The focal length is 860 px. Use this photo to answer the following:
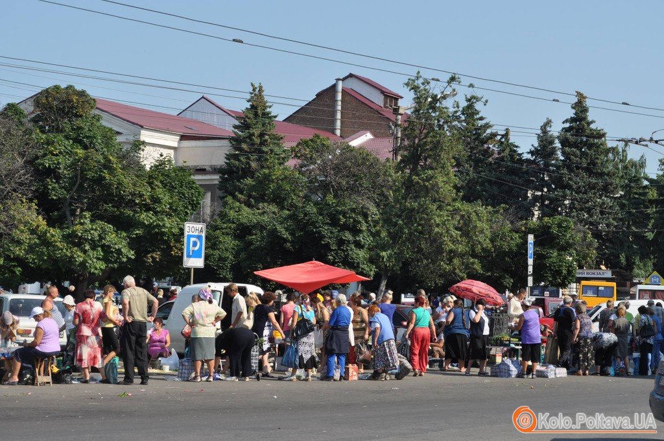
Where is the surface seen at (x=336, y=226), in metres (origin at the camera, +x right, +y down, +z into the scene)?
(0.19, 0.22, 34.16)

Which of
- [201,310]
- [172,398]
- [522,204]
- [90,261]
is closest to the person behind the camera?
[172,398]

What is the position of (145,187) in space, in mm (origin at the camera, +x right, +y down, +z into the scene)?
(-6760, -1187, 31125)

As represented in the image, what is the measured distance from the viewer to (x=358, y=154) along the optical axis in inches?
1950

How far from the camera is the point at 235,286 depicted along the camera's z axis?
1738 cm

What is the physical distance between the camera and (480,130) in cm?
6500

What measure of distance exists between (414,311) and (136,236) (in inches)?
564

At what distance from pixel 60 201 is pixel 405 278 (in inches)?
818

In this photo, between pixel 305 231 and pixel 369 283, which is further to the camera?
pixel 369 283

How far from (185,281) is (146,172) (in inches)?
252

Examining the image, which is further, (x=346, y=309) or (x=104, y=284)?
(x=104, y=284)

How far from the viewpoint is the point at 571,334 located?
20.8 m

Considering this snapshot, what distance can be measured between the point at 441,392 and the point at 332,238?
18.2m

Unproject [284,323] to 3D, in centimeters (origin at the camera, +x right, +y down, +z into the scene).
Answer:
(-104, 229, 1898)

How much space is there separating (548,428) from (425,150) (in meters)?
28.5

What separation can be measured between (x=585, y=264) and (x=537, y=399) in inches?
1731

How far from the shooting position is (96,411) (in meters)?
11.7

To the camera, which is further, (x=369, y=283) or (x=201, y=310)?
(x=369, y=283)

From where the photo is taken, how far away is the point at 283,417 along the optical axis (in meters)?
11.5

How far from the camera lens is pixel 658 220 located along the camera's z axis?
66000mm

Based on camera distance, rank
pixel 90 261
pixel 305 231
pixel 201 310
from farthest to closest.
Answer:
1. pixel 305 231
2. pixel 90 261
3. pixel 201 310

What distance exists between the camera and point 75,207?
100 ft

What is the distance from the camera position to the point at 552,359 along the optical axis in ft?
70.7
